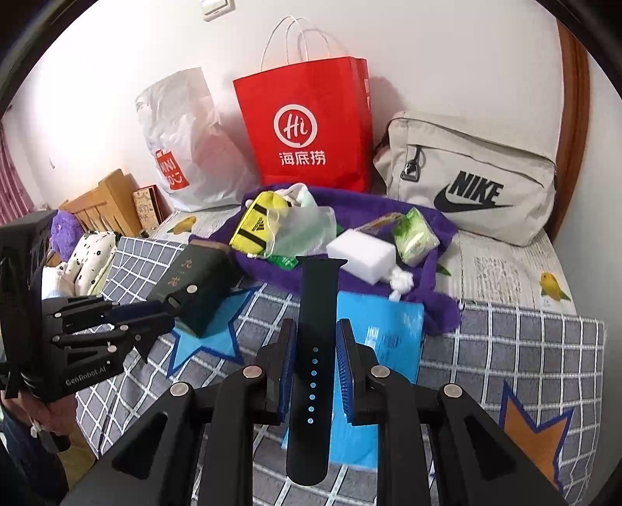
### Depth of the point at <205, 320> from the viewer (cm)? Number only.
28.7

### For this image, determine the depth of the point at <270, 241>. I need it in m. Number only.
0.357

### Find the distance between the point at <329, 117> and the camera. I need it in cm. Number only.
34.2

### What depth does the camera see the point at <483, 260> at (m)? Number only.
0.302

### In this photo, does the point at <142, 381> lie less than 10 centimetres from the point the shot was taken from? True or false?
False

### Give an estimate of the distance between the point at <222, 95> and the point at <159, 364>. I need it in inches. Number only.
23.4

